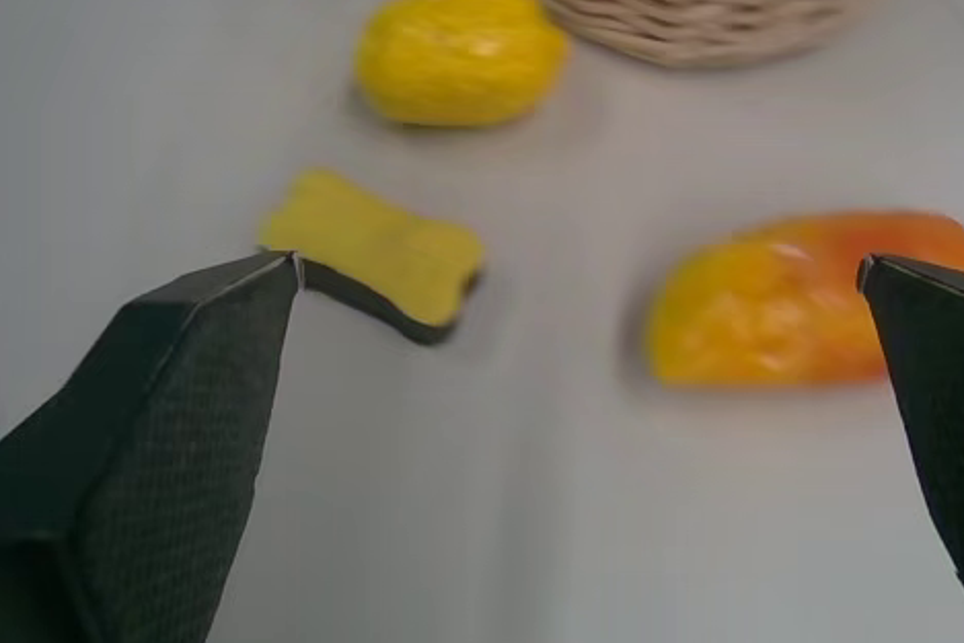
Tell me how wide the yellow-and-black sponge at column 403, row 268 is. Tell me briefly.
That'd be about 0.034 m.
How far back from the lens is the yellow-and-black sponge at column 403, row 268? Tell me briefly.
The yellow-and-black sponge at column 403, row 268 sits about 0.254 m away.
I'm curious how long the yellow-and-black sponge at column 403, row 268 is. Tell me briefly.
About 0.067 m, I think.
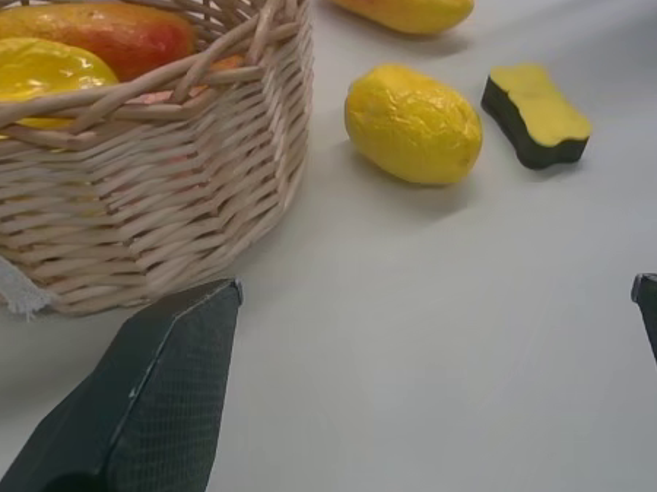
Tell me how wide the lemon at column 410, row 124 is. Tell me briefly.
That'd be about 0.049 m.
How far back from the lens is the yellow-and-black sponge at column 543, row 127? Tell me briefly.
The yellow-and-black sponge at column 543, row 127 sits about 0.303 m away.
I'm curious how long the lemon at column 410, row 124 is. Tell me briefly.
About 0.069 m, I think.
